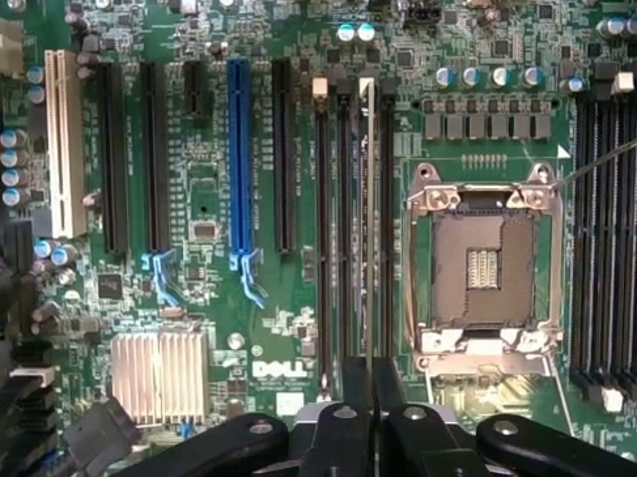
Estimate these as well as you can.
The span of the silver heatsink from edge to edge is 4.6 cm.
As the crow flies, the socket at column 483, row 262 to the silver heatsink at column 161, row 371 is 16.4 cm.
